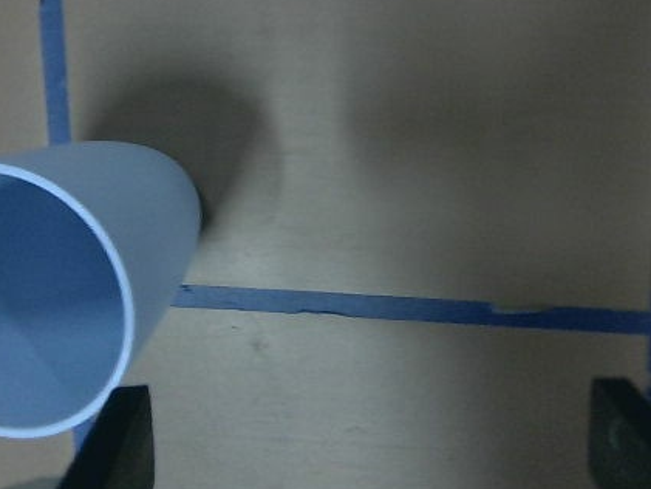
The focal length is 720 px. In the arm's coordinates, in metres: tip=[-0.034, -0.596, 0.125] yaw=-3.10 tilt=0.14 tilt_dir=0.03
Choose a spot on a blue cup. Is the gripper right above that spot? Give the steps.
Blue cup: at (25, 270)
Where the gripper would land: (387, 249)
Gap right in the picture ≈ -0.130 m
Gap up in the picture ≈ 0.001 m
Picture right, in the arm's axes = (cos(yaw), sin(yaw)) = (cos(-3.10), sin(-3.10)) = (-0.999, -0.042)
Picture up, in the arm's axes = (-sin(yaw), cos(yaw)) = (0.042, -0.999)
Move = gap right * picture right + gap up * picture up = -0.130 * (-0.999, -0.042) + 0.001 * (0.042, -0.999) = (0.130, 0.004) m
New position = tip + move = (-0.034, -0.596) + (0.130, 0.004) = (0.096, -0.592) m
Length of the move = sqrt(0.130^2 + 0.004^2) = 0.130 m
Lined up (within 0.02 m)? 0.130 >= 0.02, so no
